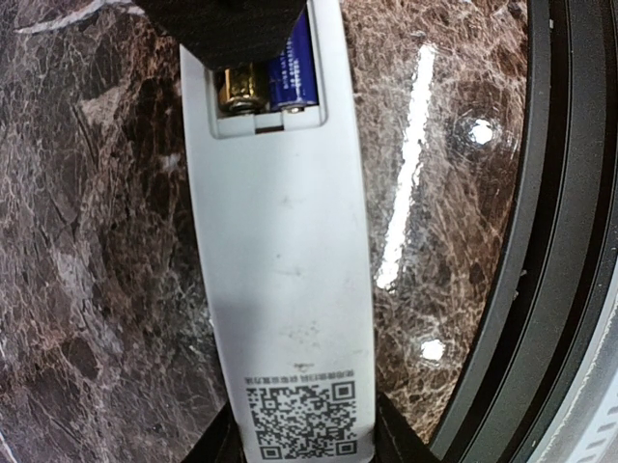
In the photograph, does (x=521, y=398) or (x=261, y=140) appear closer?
(x=261, y=140)

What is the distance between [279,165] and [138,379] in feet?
0.282

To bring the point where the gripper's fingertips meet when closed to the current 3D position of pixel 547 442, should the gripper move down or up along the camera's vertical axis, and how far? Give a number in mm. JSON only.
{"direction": "down", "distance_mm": 35}

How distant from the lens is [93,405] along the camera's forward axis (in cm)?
9.7

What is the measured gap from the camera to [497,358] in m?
0.092

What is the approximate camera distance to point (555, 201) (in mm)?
84

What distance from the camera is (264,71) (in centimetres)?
6.3

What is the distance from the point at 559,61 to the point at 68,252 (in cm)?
17.4

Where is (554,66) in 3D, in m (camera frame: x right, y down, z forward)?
(0.084, -0.055, 0.077)

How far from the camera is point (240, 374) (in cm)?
6.9

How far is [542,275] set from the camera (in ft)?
0.286

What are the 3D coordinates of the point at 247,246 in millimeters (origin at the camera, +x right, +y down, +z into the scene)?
(-11, 3, 65)

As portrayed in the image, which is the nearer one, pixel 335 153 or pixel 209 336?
pixel 335 153

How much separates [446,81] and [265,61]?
0.051 m

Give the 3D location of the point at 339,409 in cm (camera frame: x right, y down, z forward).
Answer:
(0.9, 4.2, 7.0)

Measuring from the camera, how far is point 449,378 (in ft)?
0.304

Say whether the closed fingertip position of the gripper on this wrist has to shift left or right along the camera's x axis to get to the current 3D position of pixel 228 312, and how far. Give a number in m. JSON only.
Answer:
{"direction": "left", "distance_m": 0.018}

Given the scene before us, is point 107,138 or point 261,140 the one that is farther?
point 107,138

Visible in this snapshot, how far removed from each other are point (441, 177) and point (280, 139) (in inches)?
1.85

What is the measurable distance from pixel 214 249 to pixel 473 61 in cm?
8.7

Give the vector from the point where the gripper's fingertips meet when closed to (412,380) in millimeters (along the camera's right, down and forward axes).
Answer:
(33, -8, 0)

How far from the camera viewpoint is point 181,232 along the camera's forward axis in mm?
87

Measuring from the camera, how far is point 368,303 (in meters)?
0.067

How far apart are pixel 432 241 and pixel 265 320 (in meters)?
0.050

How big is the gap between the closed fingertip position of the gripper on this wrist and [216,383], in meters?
0.029
